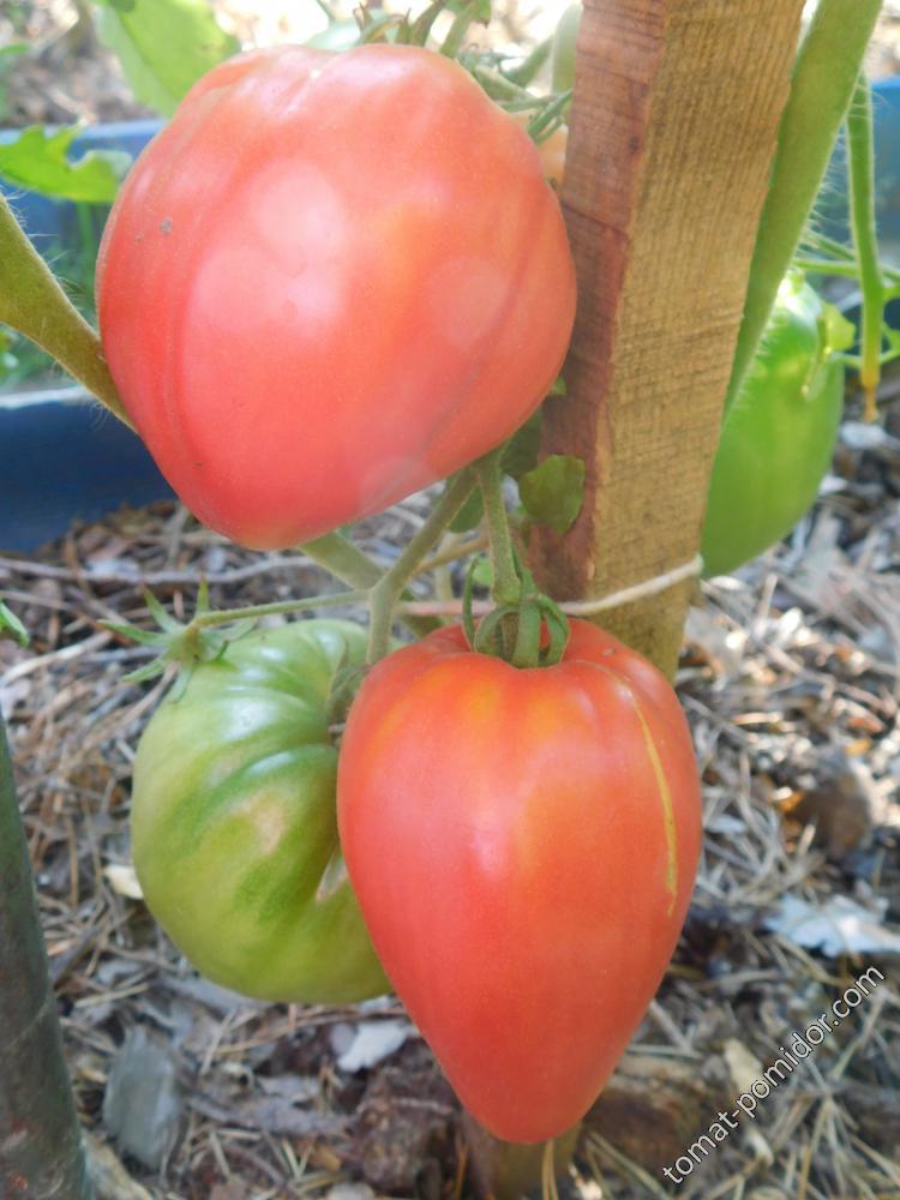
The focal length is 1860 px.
far object the green calyx at (178, 640) vs the ripe pink tomato at (521, 862): The green calyx.
the ripe pink tomato at (521, 862) measured width: 7.6 cm.
gripper opening for the green leaf at (555, 491): 1.8 cm.
the green leaf at (555, 491) z distance from camera: 45.0 cm.
